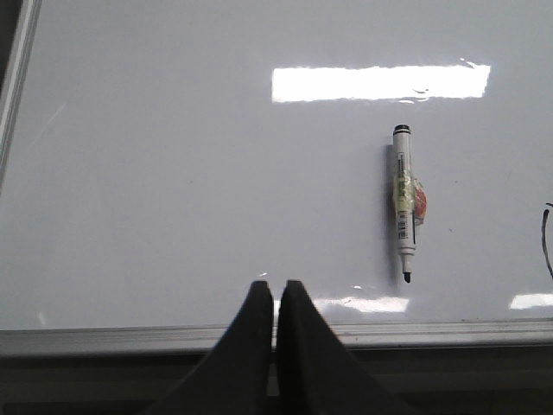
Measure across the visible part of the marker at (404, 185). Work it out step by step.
Physical size ≈ 13.4 cm
Edges: (404, 124), (404, 279)
Size in the image = 279 − 124 = 155 px
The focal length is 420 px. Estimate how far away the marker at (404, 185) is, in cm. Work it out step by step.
Distance from the camera = focal length × physical size / size in the image = 420 × 13.4 / 155 = 36.3 cm
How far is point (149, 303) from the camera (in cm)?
33.2
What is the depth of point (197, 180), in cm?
37.1
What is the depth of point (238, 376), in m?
0.07
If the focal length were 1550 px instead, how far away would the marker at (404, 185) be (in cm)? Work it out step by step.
Distance from the camera = focal length × physical size / size in the image = 1550 × 13.4 / 155 = 134.0 cm
